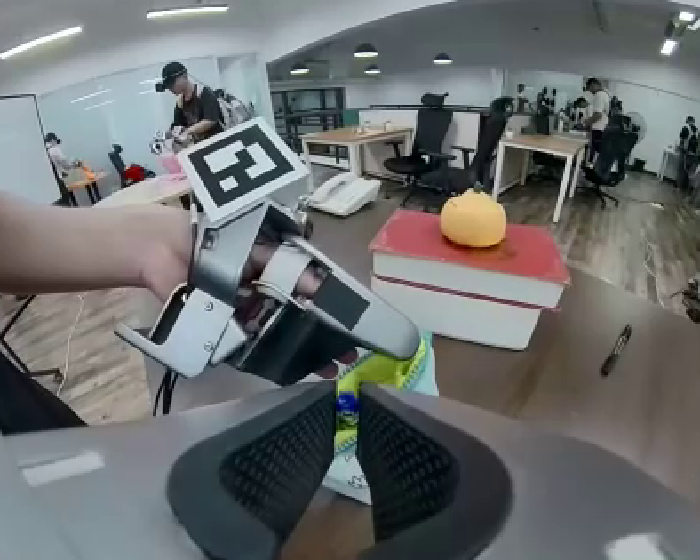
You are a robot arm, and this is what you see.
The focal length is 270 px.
the spot at (x=512, y=201) depth (feet): 9.0
the pouch @ (x=393, y=376) depth (feet): 0.6
the spot at (x=262, y=203) depth (feet): 0.5
the spot at (x=553, y=125) depth (feet): 9.8
the spot at (x=372, y=459) depth (feet): 0.3
the spot at (x=222, y=335) depth (feet): 0.5
the spot at (x=155, y=169)/the spot at (x=571, y=219) closer to camera: spot at (x=571, y=219)
